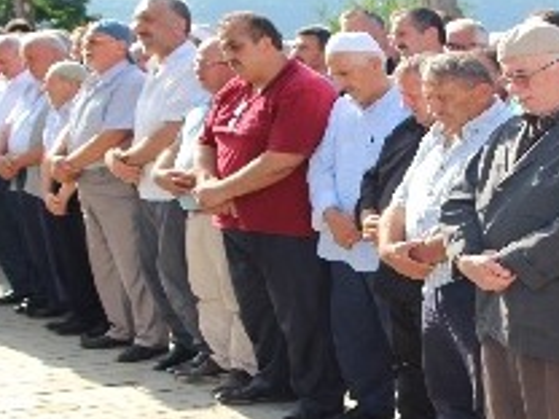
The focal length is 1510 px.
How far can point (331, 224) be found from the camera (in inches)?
260

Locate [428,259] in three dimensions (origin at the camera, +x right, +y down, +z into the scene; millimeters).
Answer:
(548, 183, 5521)

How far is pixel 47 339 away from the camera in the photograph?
30.7ft

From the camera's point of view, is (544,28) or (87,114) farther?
(87,114)

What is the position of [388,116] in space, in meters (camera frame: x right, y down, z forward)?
(0.48, -0.41, 6.68)

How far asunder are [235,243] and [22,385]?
1.62 meters

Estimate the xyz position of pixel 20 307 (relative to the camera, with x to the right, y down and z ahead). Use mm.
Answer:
(-1734, 662, 10339)

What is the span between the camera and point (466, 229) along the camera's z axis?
17.0 feet

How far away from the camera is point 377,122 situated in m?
6.68

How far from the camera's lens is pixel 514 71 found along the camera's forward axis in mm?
4869

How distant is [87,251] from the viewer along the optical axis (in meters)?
9.23

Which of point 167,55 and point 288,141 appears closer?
point 288,141

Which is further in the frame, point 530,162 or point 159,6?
point 159,6

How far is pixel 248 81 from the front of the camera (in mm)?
7119

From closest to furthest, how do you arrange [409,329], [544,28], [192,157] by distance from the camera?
[544,28] < [409,329] < [192,157]

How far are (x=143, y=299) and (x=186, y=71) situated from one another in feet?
4.52

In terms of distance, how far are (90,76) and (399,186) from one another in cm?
327

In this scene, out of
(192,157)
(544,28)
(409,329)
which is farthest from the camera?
(192,157)

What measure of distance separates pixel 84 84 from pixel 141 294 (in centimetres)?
126

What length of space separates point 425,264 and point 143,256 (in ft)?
10.3

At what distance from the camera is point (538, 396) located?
500 centimetres

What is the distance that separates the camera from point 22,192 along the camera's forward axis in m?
9.75

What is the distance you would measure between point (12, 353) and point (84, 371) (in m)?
0.75
